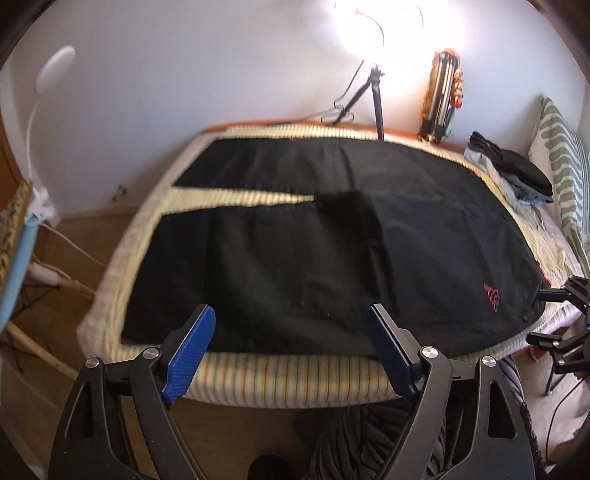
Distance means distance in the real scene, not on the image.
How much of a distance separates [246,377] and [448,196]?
1.304ft

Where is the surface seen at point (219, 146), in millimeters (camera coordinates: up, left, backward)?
(213, 154, -444)

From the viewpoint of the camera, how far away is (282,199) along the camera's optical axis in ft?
1.03

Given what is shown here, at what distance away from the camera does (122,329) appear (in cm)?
18.4

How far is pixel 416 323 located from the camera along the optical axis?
18.5 cm

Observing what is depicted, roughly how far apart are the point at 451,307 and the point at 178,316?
0.28 metres

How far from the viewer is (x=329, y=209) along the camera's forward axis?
28.6 centimetres

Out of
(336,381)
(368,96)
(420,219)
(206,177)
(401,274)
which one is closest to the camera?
(336,381)

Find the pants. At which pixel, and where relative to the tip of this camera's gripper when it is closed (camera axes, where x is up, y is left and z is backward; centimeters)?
(313, 258), offset (1.9, -2.5, -11.0)

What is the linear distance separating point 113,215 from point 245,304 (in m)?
1.06

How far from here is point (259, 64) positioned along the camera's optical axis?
0.45m

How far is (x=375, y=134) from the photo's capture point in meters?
0.49

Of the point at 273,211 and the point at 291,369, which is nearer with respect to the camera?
the point at 291,369

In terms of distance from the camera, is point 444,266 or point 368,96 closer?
point 444,266

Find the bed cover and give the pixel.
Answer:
(288, 373)

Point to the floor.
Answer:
[92, 236]

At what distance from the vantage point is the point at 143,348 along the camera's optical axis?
0.573ft

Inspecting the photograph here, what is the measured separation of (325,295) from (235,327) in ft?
0.29

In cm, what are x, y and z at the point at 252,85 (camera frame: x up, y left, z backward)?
(43.2, 10.3, -50.0)

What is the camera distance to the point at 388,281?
211 mm
